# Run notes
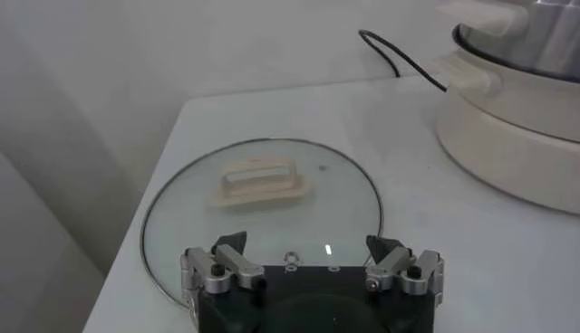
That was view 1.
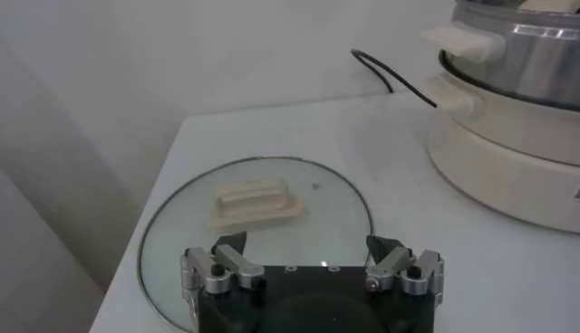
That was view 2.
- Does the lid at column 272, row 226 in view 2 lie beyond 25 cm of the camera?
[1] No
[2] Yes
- 2
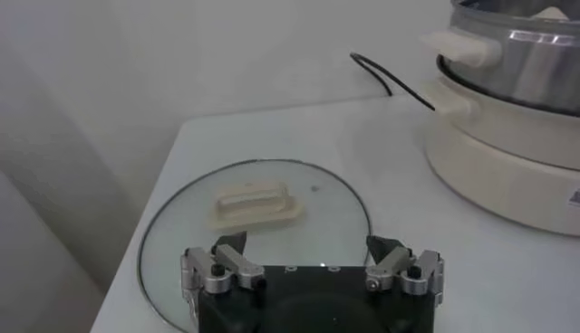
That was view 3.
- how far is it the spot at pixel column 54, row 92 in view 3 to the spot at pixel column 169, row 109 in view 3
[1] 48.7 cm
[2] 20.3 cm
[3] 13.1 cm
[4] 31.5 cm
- 2
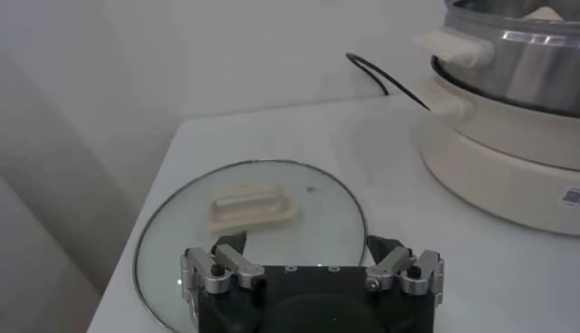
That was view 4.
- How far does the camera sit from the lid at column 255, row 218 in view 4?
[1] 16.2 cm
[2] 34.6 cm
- 2
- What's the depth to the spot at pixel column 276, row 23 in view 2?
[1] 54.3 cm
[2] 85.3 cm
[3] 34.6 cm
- 1
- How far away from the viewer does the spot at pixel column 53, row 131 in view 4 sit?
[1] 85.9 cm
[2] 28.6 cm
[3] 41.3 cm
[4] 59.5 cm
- 4
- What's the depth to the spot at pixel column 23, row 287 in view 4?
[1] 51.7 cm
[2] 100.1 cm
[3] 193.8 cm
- 1
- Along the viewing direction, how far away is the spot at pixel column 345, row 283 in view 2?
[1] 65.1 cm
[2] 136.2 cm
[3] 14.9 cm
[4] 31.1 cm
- 3
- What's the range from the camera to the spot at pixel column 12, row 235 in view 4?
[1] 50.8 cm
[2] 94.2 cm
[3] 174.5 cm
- 1
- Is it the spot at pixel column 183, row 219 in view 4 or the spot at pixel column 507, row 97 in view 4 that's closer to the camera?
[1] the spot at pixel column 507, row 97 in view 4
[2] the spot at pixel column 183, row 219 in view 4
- 1
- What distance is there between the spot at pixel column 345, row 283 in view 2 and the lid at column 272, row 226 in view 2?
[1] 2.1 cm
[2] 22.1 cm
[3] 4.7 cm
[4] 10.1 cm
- 2
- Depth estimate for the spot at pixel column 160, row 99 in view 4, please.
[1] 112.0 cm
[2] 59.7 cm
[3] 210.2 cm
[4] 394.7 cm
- 2
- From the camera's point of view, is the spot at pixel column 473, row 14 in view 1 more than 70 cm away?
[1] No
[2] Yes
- 1
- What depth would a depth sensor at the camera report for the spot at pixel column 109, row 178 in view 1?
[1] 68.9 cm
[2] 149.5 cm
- 1
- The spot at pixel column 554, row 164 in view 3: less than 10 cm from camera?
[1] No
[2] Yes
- 1
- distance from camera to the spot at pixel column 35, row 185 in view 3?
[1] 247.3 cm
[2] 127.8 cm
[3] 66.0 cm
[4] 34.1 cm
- 3
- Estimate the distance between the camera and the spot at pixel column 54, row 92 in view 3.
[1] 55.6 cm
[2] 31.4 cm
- 1
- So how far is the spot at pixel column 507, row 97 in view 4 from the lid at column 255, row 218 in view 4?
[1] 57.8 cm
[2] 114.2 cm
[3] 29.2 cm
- 3
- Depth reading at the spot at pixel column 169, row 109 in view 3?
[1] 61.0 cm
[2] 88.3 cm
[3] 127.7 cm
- 1
